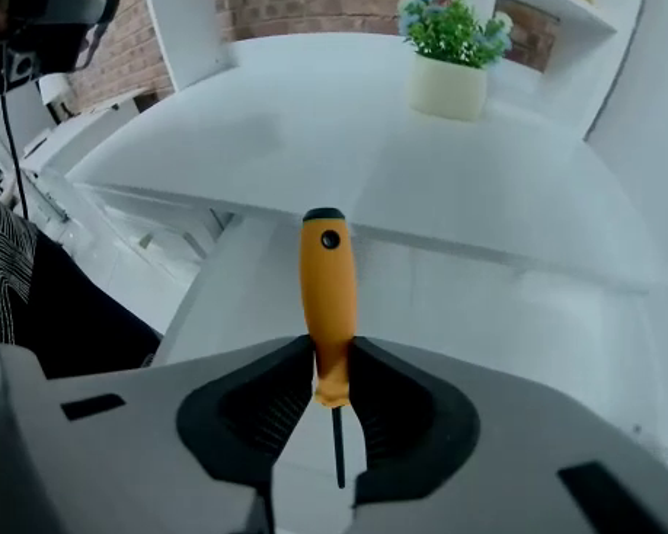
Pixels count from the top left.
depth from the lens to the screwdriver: 4.3 inches.
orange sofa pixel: No orange sofa in view.
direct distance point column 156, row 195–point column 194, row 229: 2.4 inches.
